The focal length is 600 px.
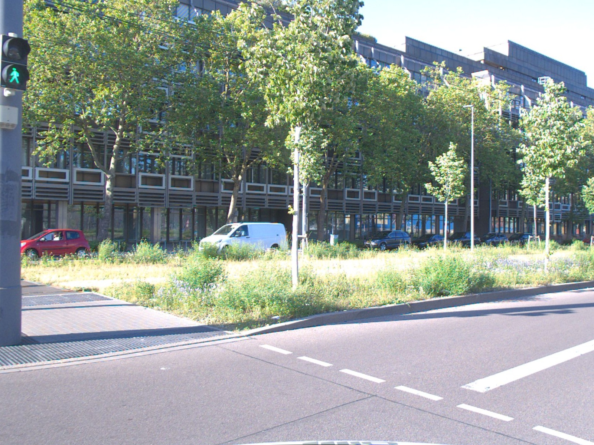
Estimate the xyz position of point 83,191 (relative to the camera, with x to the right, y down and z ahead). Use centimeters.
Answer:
(-1536, -213, 4376)

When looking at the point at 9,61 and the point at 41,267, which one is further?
the point at 41,267

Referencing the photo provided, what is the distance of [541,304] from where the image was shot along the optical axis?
1179 cm

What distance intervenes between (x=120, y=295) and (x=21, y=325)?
3.93 metres

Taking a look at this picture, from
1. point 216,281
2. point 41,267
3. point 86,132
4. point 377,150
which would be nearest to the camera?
point 216,281

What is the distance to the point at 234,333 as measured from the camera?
771 cm

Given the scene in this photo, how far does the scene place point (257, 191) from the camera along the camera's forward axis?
53854mm

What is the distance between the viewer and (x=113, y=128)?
1585 inches

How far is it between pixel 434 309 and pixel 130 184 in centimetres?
3981

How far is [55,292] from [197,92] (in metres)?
28.7

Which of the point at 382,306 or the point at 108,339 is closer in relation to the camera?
the point at 108,339

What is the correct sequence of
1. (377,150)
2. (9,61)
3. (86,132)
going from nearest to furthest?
1. (9,61)
2. (86,132)
3. (377,150)

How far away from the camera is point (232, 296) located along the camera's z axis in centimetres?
958

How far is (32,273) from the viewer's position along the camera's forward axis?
15.2m

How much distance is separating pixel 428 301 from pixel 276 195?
1817 inches

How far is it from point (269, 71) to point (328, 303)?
4.31 meters

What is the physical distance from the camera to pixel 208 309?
9309 mm

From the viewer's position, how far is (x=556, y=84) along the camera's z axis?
677 inches

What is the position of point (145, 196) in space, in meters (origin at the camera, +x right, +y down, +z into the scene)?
(-11.93, -1.97, 47.83)

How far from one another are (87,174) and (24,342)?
40428 millimetres

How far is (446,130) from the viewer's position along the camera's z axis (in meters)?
54.6

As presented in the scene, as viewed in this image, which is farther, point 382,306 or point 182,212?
point 182,212

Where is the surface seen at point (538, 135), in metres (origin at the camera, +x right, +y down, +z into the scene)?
(7.12, -2.44, 17.40)
